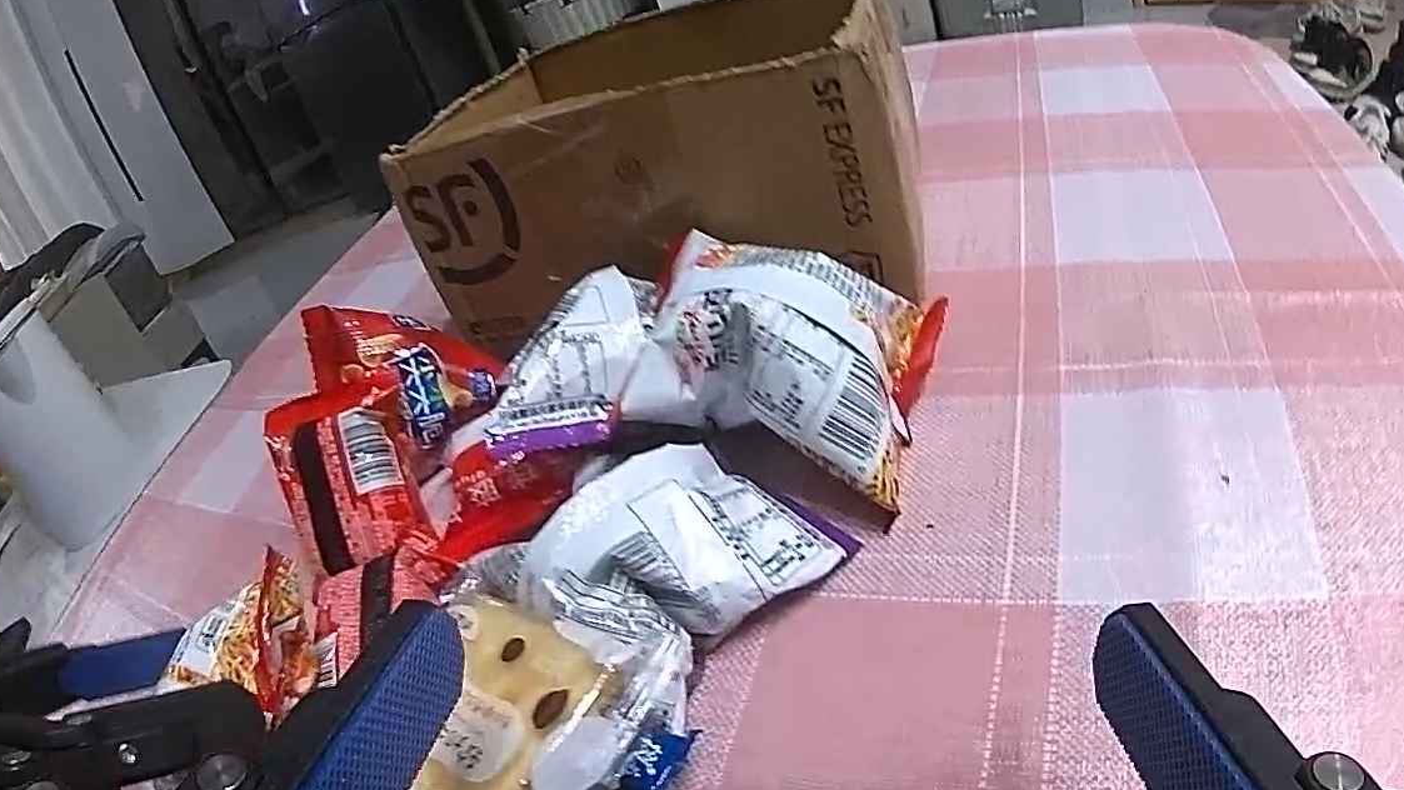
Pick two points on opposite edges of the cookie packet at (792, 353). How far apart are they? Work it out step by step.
Real size ≈ 5.2 cm
Edges: (767, 428), (826, 257)
Size in the image = √((826 - 767)² + (428 - 257)²) = 181 px
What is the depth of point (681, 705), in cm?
17.0
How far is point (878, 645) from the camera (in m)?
0.184
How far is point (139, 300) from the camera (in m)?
1.385
